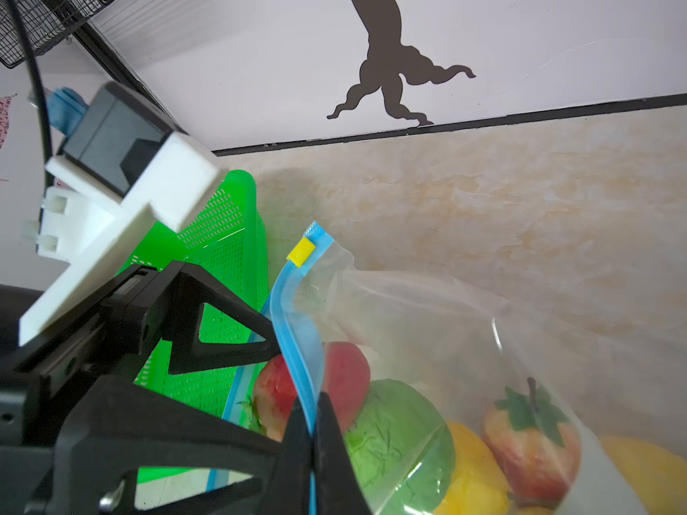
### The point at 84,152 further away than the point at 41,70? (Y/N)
N.

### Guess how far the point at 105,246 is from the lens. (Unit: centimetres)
9.9

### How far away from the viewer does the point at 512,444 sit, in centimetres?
19.7

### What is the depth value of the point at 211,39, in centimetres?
49.8

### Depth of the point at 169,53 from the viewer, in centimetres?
54.4

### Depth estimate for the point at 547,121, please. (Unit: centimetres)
40.0

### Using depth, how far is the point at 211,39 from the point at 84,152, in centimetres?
56.1

